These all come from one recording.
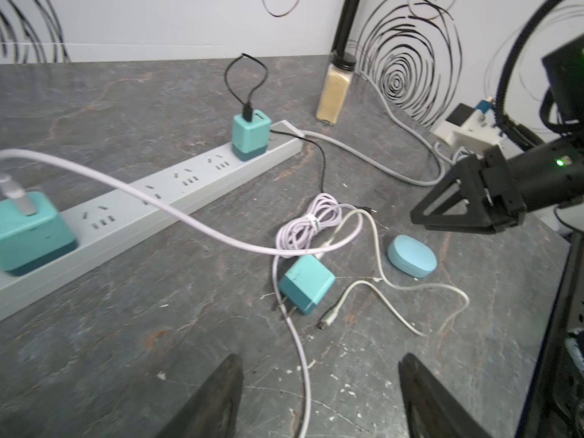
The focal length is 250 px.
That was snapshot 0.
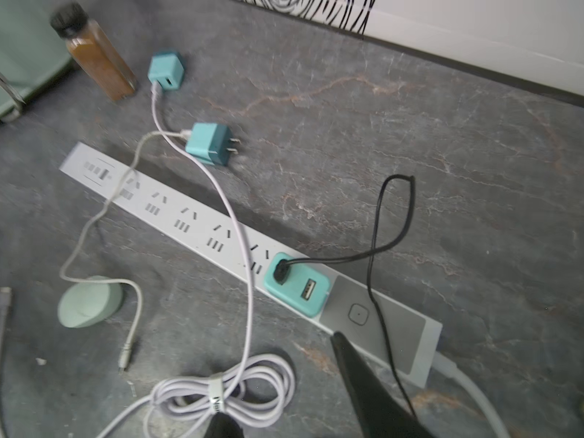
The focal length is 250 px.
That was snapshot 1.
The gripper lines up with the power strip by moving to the left.
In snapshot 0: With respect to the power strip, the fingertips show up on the right side of the frame.
